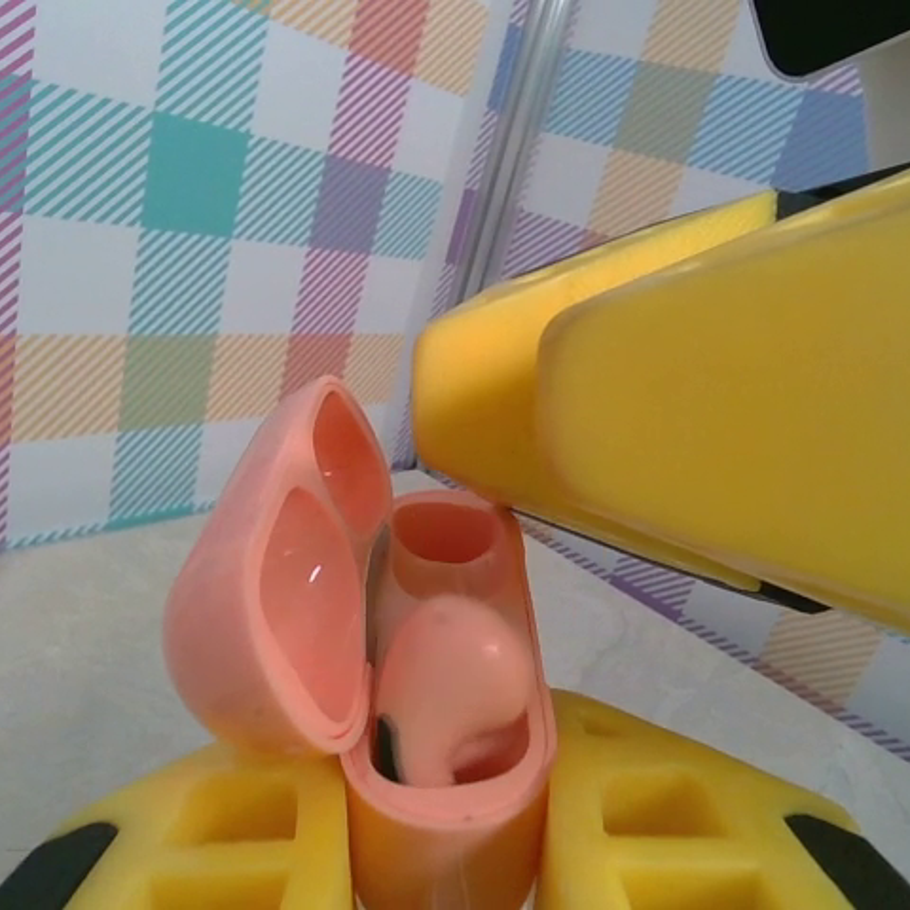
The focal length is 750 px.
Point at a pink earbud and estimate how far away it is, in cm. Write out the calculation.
Pixel: (457, 673)
Endpoints: (380, 672), (517, 718)
Size in the image = √((517 - 380)² + (718 - 672)²) = 145 px
True size ≈ 1.3 cm
Distance = focal length · true size / size in the image = 750 · 1.3 / 145 = 6.7 cm
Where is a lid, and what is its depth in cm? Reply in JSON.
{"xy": [264, 611], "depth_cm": 6.1}
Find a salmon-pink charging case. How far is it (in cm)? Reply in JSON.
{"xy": [306, 503], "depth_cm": 7.8}
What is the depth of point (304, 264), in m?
0.73
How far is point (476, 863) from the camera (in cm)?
6.5
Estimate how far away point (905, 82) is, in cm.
11.6
